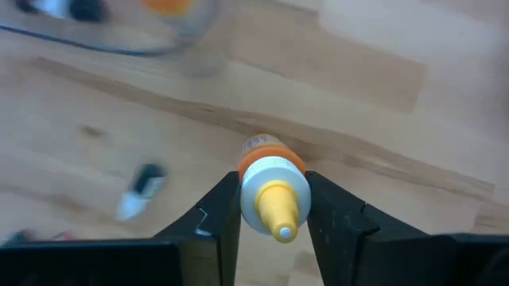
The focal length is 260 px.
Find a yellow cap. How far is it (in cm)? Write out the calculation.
Pixel: (276, 206)
Edge pixels: (262, 220), (296, 203)
Span in the image = √((296 - 262)² + (220 - 203)²) = 38 px
True span ≈ 1.3 cm
Depth = focal length × true span / span in the image = 260 × 1.3 / 38 = 8.9 cm
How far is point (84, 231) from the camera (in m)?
0.224
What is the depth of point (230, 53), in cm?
21.1
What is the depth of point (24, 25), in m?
0.214
